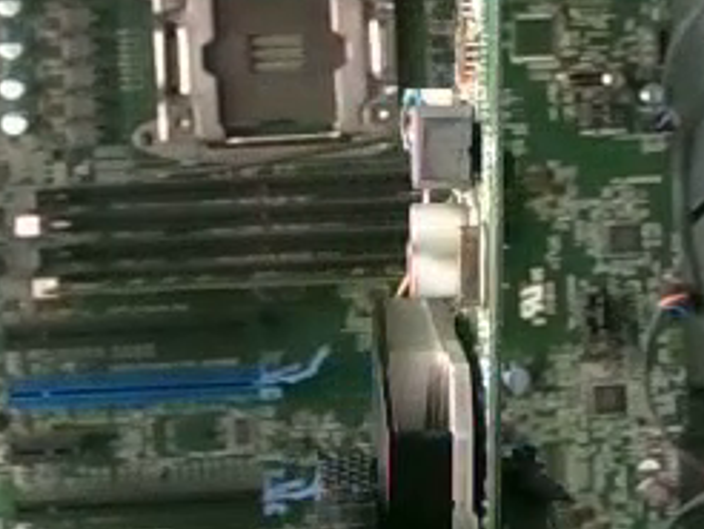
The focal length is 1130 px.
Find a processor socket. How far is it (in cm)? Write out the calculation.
Pixel: (267, 35)
Endpoints: (155, 57), (393, 49)
Span in the image = √((393 - 155)² + (57 - 49)²) = 238 px
Actual span ≈ 8.4 cm
Distance from the camera = focal length × actual span / span in the image = 1130 × 8.4 / 238 = 39.9 cm
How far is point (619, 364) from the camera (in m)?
0.409
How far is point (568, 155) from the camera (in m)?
0.407
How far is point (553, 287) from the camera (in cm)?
40.7
